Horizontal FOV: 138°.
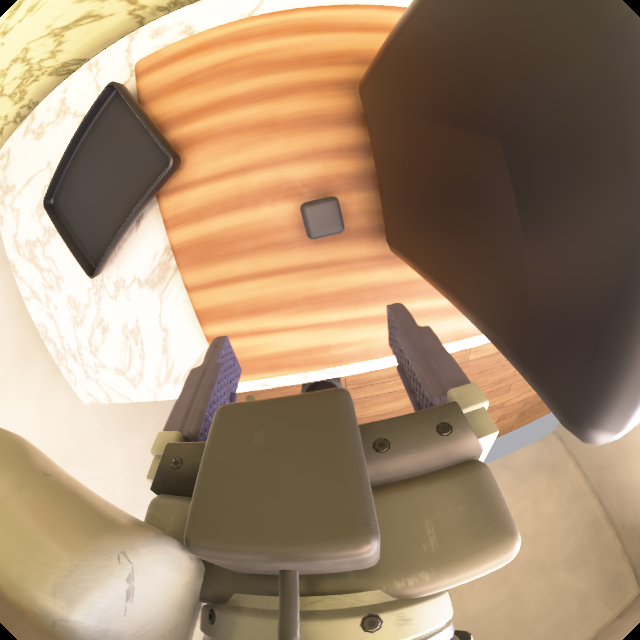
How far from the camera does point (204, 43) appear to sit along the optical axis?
0.189 m

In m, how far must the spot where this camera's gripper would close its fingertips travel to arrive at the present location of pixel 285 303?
0.233

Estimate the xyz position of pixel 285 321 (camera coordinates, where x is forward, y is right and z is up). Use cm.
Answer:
(39.8, -5.2, -0.2)

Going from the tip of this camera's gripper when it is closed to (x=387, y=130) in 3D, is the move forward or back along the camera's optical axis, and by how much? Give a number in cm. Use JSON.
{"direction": "forward", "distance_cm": 4.0}

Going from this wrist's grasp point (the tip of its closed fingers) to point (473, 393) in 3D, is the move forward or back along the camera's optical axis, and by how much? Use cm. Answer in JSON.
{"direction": "back", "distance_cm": 7.9}

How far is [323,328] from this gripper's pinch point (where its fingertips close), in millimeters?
250

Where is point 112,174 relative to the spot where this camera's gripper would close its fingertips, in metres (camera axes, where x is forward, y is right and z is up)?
(0.106, -0.299, 0.226)

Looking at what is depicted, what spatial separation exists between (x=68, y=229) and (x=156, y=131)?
25.9 centimetres

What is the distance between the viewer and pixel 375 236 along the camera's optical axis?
343 millimetres

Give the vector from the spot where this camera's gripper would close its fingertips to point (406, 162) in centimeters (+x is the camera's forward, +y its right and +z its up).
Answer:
(2.8, 7.8, 14.2)

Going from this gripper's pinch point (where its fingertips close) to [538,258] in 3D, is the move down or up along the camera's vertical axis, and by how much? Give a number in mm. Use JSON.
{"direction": "up", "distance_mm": 37}

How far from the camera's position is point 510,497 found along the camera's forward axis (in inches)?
82.27

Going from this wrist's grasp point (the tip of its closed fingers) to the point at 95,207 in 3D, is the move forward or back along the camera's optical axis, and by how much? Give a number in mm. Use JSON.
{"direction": "forward", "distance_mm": 129}

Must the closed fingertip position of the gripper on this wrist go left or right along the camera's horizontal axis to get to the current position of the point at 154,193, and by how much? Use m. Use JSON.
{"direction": "left", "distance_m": 0.213}

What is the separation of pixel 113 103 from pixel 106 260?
0.822 feet

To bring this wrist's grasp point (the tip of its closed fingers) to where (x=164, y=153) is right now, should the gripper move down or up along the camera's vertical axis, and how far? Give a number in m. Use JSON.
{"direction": "up", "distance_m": 0.230}

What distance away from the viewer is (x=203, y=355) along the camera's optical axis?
0.449 meters

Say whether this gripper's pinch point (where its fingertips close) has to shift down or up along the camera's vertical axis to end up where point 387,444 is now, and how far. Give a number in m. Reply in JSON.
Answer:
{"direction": "down", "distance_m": 0.020}

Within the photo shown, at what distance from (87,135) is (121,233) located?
0.193 metres

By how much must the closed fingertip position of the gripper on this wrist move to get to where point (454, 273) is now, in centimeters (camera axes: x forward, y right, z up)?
(0.5, 9.8, 4.3)
